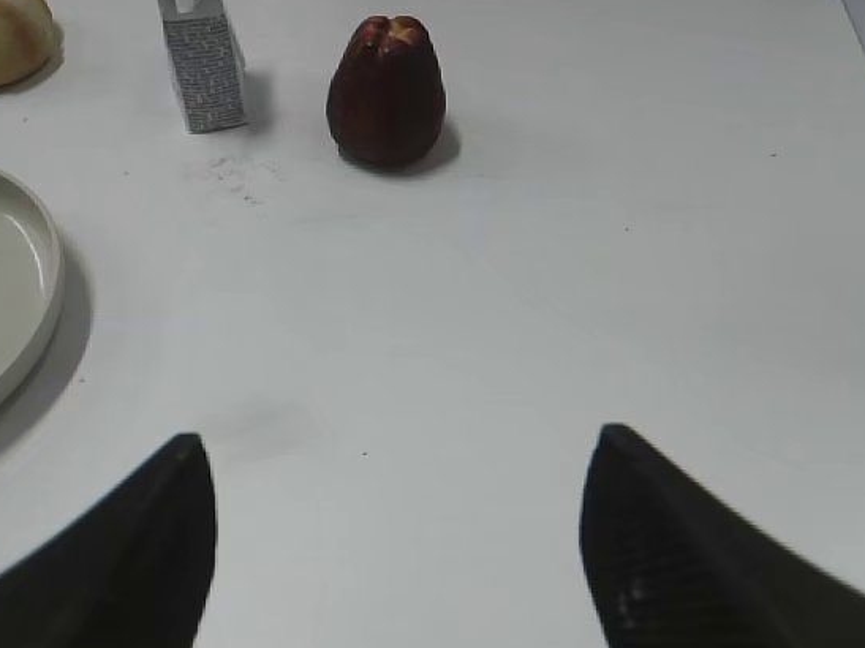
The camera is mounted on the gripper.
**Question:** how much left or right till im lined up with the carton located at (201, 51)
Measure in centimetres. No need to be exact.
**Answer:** Roughly 12 centimetres to the left for the carton located at (201, 51).

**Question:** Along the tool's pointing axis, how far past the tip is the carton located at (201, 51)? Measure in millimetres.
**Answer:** The carton located at (201, 51): 426 millimetres.

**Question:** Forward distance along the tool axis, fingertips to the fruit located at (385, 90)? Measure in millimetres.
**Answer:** Roughly 388 millimetres.

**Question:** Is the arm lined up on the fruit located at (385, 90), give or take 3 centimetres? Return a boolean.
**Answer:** True

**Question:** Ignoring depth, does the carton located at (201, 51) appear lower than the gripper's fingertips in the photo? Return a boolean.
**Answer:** False.

